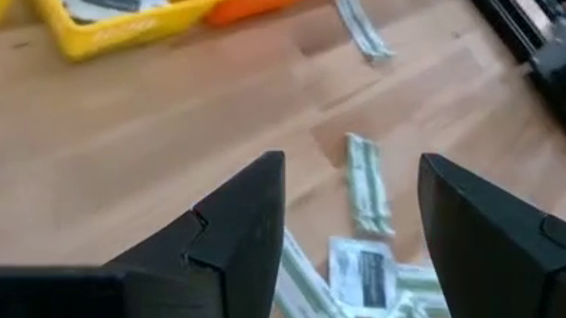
### Can u tell how long the white-and-green bandage packet at 370,210 is
A. 13.1cm
B. 5.0cm
C. 21.2cm
D. 8.1cm
D.

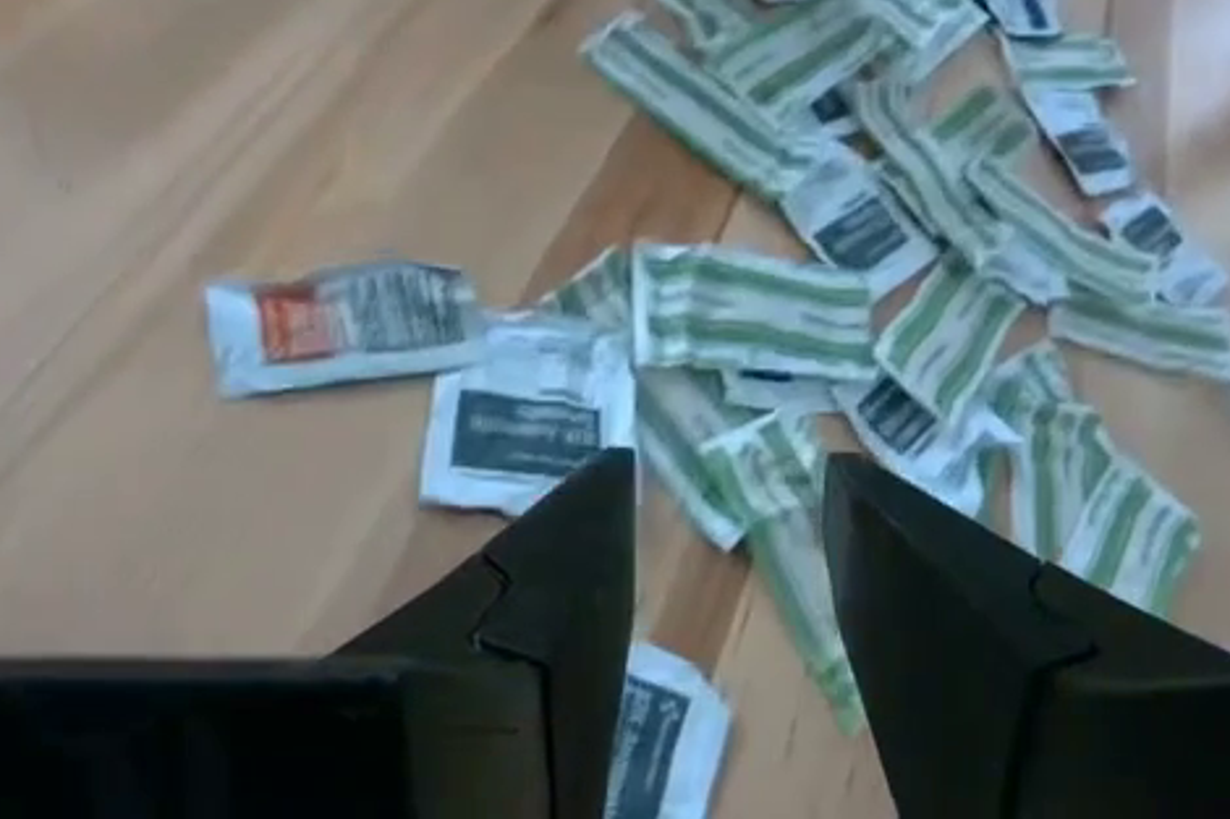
### Can u tell how long the white packet at 372,320 is
A. 3.1cm
B. 1.5cm
C. 13.1cm
D. 6.3cm
D.

